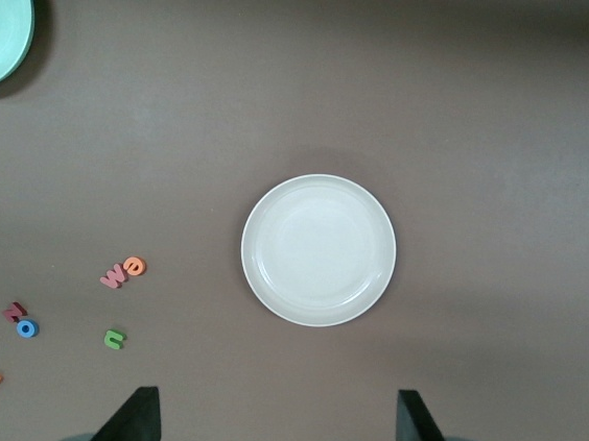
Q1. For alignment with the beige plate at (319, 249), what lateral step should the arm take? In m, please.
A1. 0.028 meters to the right

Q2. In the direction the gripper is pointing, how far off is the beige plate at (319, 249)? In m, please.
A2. ~0.379 meters

